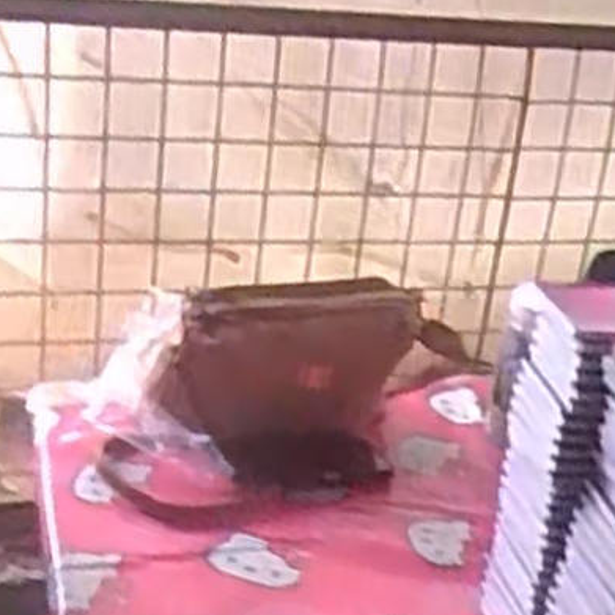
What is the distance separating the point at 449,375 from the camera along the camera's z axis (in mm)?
1329

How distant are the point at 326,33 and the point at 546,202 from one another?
32.3 centimetres

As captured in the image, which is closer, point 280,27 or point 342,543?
point 342,543

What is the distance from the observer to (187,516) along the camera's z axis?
1040 mm

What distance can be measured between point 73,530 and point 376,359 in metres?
0.330

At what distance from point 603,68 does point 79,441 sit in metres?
0.666

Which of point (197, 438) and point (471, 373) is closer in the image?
point (197, 438)

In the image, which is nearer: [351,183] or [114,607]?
[114,607]

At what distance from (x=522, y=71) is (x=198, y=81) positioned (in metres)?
0.334

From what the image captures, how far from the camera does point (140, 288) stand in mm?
1236

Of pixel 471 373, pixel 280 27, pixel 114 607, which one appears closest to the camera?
pixel 114 607

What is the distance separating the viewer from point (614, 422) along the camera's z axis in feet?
2.595

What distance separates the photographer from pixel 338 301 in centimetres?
116.6

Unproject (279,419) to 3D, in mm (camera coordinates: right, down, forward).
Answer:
(-26, 105, 1147)

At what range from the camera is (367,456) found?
116.0 cm

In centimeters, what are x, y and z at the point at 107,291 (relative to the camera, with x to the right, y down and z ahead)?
(-20.0, -1.6, 123.6)

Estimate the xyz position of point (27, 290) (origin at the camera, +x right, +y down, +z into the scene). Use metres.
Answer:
(-0.277, -0.017, 1.221)

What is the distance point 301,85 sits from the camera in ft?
3.969

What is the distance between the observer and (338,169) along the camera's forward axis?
1.258 m

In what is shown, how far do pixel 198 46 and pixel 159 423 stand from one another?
355mm

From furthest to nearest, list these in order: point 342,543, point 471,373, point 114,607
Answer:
1. point 471,373
2. point 342,543
3. point 114,607

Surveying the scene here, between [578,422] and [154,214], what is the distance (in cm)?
53.1

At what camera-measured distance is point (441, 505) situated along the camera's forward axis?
112.8cm
